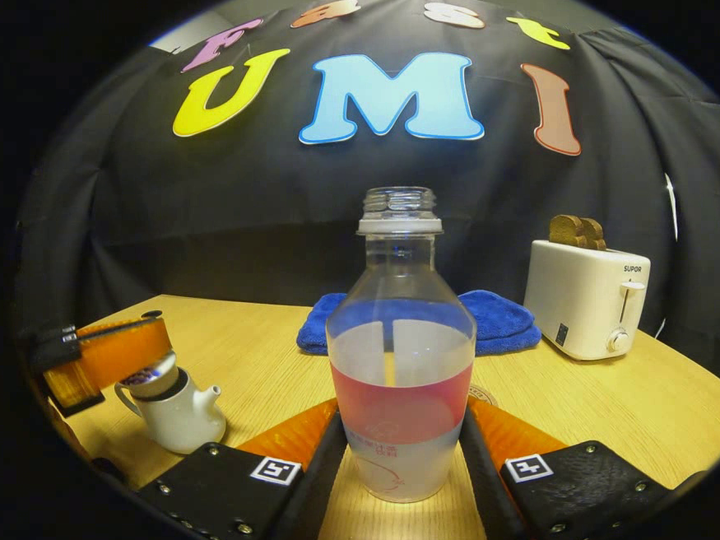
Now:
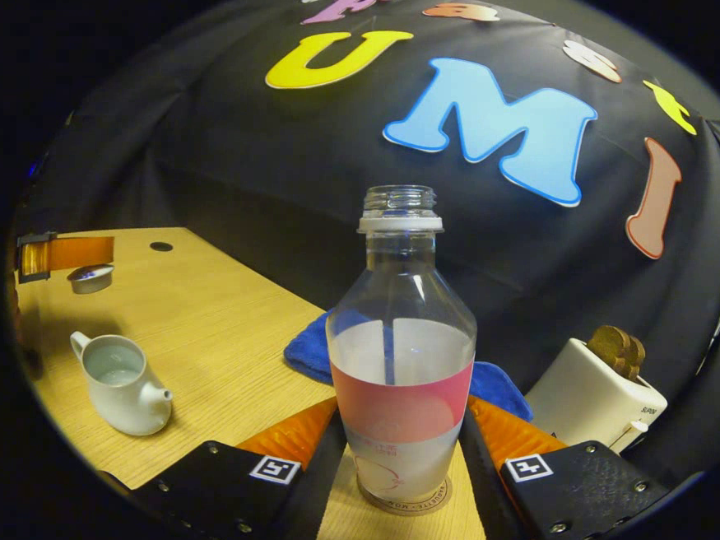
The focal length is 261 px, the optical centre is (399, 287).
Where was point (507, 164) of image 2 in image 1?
[411, 125]
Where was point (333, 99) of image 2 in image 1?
[243, 127]
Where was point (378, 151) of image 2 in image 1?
[303, 156]
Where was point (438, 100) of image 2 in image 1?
[334, 96]
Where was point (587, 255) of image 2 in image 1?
[513, 173]
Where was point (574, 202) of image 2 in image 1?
[480, 134]
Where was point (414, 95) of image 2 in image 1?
[312, 99]
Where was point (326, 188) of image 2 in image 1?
[270, 202]
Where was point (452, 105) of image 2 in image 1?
[348, 96]
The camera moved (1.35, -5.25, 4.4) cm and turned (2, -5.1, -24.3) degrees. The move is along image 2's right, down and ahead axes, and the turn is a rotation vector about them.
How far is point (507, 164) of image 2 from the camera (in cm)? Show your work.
In image 1: (411, 125)
Lens distortion: too large to triangulate
Depth ≈ 35.7 cm
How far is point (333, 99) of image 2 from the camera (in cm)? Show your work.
In image 1: (243, 127)
Lens distortion: too large to triangulate
Depth ≈ 36.8 cm
